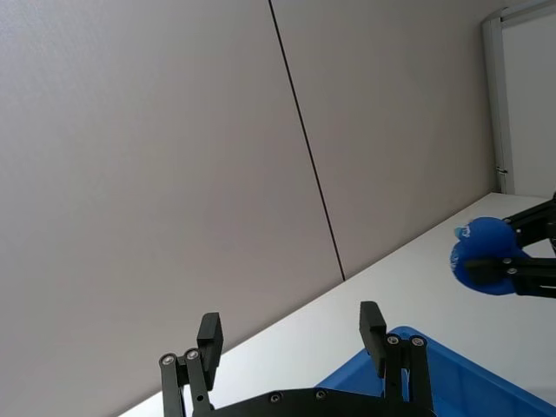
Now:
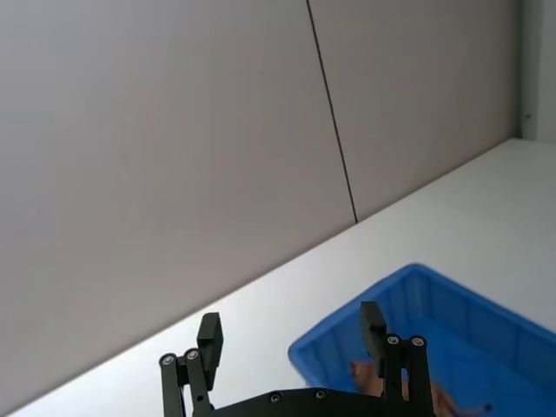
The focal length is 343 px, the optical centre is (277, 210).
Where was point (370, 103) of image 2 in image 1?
[352, 162]
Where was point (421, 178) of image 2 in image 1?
[407, 233]
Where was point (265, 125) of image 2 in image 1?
[249, 185]
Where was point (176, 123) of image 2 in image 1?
[160, 185]
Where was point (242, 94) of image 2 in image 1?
[226, 156]
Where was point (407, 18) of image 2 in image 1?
[382, 84]
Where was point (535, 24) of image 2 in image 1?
[500, 89]
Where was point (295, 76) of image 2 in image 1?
[278, 138]
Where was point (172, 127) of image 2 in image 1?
[155, 188]
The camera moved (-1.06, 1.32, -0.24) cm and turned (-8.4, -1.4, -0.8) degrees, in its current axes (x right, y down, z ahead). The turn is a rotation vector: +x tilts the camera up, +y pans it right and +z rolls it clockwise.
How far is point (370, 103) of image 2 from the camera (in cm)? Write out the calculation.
In image 1: (352, 162)
Lens distortion: small
With the camera's turn undone = (352, 162) rotated by (8.4, 1.4, 0.8) degrees = (364, 110)
Parallax in y = 110 - 103 = 7 px, too small to triangulate
Depth: about 56.2 cm
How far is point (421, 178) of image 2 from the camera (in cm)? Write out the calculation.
In image 1: (407, 233)
Lens distortion: small
With the camera's turn undone = (407, 233) rotated by (8.4, 1.4, 0.8) degrees = (417, 184)
Parallax in y = 184 - 178 = 6 px, too small to triangulate
Depth: about 66.8 cm
